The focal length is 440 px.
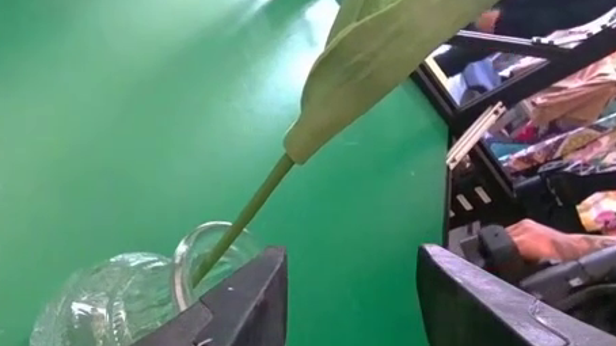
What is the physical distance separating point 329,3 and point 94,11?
40.2 centimetres

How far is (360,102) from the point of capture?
114 millimetres

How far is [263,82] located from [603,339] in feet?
1.419

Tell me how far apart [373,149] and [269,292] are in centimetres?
51.4

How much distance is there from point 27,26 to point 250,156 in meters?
0.191

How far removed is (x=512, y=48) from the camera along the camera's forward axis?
0.719 meters

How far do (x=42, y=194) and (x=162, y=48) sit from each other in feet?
0.568

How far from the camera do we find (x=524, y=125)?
9.021 ft

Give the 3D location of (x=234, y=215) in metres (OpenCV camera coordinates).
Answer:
(-0.060, 0.035, 0.359)

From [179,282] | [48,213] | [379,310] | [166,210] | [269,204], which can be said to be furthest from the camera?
[379,310]

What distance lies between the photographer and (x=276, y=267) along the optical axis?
0.089 m

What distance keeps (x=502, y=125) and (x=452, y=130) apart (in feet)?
7.170

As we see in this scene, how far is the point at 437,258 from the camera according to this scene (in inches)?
3.70

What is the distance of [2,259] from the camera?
0.228 metres

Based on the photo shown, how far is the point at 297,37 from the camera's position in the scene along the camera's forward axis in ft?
1.831

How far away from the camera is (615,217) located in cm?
224.3

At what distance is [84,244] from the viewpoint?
262 millimetres

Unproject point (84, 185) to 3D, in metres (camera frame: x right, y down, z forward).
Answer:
(-0.141, 0.008, 0.278)

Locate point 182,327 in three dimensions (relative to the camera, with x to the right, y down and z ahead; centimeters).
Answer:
(-1.9, 2.3, 6.5)

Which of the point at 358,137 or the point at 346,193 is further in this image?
the point at 358,137

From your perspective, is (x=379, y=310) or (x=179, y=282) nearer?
(x=179, y=282)

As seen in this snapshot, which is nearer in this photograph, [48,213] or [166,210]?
[48,213]

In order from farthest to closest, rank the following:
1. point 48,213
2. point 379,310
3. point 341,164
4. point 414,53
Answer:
point 341,164, point 379,310, point 48,213, point 414,53
